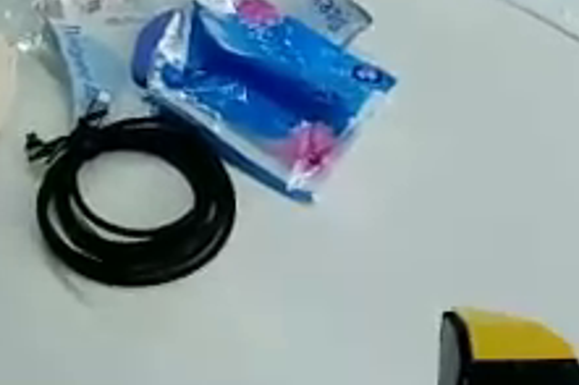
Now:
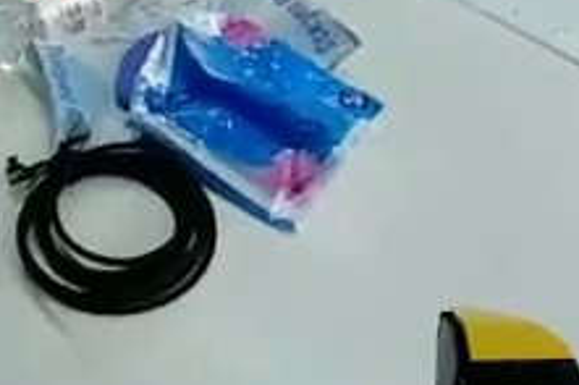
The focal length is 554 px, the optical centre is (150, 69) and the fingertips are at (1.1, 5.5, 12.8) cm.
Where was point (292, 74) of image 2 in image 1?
[305, 50]
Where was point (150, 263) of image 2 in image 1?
[171, 234]
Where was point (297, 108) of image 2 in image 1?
[313, 81]
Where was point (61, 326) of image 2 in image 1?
[81, 297]
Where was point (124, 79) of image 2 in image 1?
[141, 56]
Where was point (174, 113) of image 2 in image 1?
[191, 89]
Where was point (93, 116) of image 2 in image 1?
[110, 93]
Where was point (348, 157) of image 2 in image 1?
[364, 129]
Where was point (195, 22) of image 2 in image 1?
[210, 0]
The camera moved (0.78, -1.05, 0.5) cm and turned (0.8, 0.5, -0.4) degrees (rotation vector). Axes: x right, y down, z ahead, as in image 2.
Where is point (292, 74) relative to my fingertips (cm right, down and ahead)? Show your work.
In image 1: (305, 50)
Lens distortion: too large to triangulate
Depth by eye ≈ 34.8 cm
Right of the camera ≈ 9.1 cm
Down from the camera ≈ 0.3 cm
From the fingertips = (right, down, depth) − fingertips = (9.1, 0.3, 34.8) − (1.1, 5.5, 12.8) = (8.0, -5.2, 22.0) cm
Between the fingers? no
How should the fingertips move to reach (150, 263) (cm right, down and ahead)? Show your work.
In image 1: (171, 234)
Lens distortion: too large to triangulate
Depth by eye ≈ 27.2 cm
Right of the camera ≈ 0.0 cm
Down from the camera ≈ 9.9 cm
From the fingertips = (right, down, depth) − fingertips = (0.0, 9.9, 27.2) − (1.1, 5.5, 12.8) = (-1.1, 4.4, 14.4) cm
Between the fingers? no
